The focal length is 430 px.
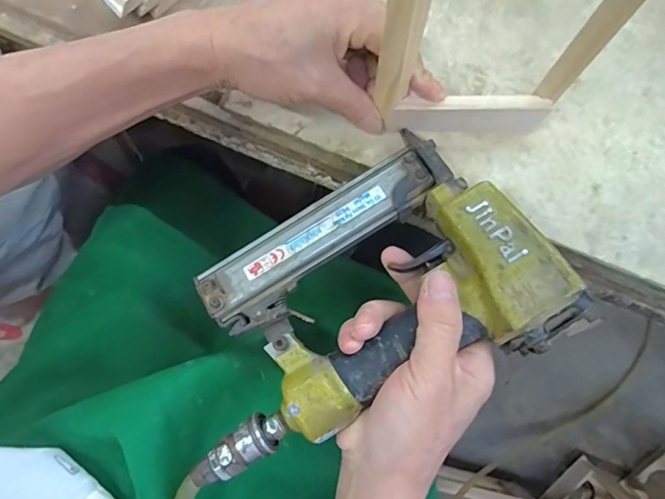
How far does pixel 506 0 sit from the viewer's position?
31.7 cm

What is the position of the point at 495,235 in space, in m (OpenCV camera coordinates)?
(0.089, -0.007, 0.236)

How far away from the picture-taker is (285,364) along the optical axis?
0.250 metres

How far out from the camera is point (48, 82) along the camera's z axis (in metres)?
0.220

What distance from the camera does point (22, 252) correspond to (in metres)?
0.438

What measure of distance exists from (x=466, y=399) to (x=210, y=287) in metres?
0.160

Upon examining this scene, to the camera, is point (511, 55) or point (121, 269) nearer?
point (511, 55)

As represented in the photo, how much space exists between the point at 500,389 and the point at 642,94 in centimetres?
73.9

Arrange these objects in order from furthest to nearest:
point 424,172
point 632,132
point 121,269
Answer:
point 121,269 → point 632,132 → point 424,172

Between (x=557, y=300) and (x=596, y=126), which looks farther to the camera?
(x=596, y=126)

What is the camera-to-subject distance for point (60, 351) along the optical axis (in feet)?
1.136

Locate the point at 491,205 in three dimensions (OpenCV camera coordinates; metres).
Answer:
(0.089, -0.024, 0.242)

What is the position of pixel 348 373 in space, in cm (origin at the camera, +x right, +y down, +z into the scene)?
(0.9, 6.8, 23.9)

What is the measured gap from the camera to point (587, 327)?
36.65 inches

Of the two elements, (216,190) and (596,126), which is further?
(216,190)

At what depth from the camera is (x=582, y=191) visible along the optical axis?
0.290 m

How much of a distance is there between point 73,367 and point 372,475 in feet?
0.832

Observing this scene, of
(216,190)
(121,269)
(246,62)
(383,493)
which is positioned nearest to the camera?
(383,493)

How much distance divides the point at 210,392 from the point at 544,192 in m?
0.258

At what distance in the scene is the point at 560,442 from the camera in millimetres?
907

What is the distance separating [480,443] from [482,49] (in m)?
0.815

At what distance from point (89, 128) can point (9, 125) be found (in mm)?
37

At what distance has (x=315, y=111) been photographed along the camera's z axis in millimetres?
302
